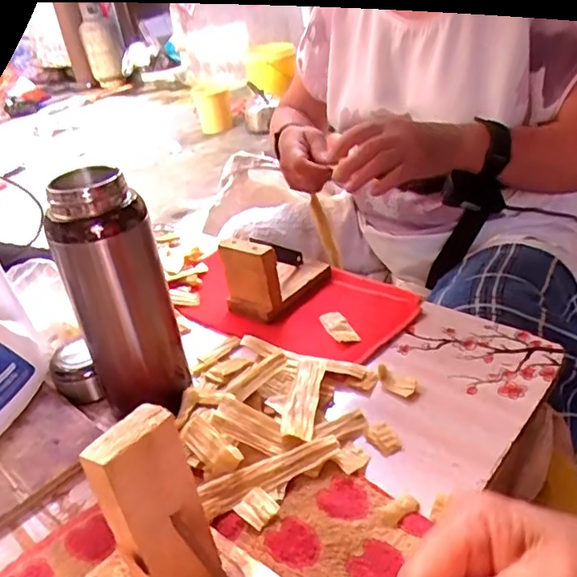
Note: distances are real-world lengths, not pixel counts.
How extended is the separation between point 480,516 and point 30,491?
32.7 centimetres

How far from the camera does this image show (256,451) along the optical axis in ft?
1.357

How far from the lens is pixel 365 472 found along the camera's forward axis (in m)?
0.404

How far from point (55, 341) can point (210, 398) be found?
162 mm

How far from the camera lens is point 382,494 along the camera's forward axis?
382 millimetres

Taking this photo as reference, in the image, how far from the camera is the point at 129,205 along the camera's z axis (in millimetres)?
413

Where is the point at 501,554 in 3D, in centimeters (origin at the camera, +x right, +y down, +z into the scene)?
(8.6, 10.7, 22.6)

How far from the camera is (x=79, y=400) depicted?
0.502 m

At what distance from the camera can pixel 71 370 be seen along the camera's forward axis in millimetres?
499

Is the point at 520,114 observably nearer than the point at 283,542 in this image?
No

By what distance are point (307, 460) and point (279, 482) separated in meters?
0.026

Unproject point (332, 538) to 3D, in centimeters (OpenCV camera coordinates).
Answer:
(2.8, 16.1, 36.0)

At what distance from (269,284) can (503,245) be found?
1.127ft

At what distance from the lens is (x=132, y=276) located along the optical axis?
1.383 ft

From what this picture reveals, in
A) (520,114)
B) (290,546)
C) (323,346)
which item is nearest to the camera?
(290,546)

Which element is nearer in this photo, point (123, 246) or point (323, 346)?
point (123, 246)

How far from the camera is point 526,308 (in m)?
0.579

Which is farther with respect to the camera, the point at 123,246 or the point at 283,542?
the point at 123,246

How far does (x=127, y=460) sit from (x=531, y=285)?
1.619ft

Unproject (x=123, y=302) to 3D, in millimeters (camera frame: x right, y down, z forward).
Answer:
(-126, 11, 427)

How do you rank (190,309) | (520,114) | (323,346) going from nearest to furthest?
(323,346)
(190,309)
(520,114)

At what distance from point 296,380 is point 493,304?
23.7 centimetres

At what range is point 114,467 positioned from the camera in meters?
0.258
